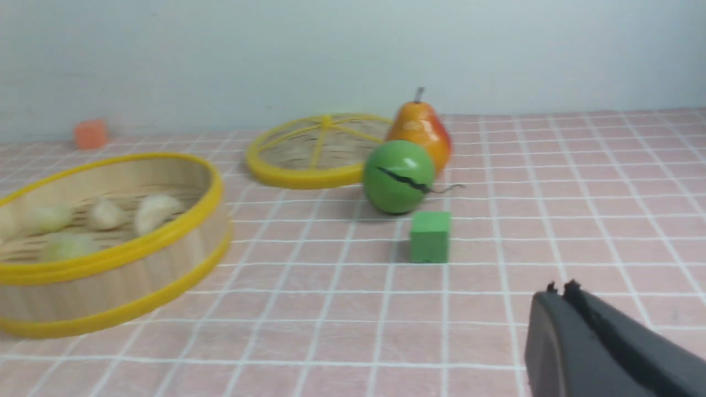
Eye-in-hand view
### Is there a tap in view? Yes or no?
no

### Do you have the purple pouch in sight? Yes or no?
no

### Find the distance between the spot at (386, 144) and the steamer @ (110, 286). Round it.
~29 cm

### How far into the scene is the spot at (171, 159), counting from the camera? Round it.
~56 cm

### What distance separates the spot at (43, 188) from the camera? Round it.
~52 cm

